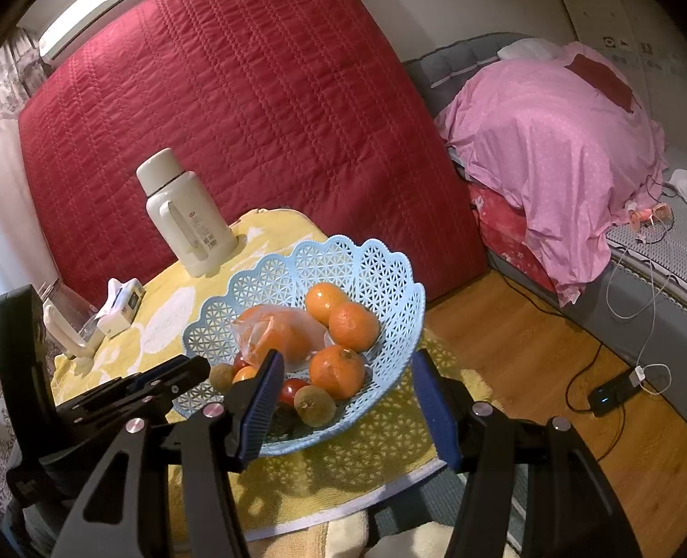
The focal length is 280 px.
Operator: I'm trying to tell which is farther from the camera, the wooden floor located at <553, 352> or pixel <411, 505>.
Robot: The wooden floor located at <553, 352>, it's more distant.
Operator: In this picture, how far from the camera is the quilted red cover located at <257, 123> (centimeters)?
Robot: About 87.4 cm from the camera.
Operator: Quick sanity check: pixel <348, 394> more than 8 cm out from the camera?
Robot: Yes.
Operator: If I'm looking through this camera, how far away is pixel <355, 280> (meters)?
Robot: Somewhere near 0.267 m.
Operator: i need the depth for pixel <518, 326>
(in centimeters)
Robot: It's roughly 92.1 cm from the lens.
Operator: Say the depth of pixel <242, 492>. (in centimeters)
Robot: 15.1 cm from the camera.
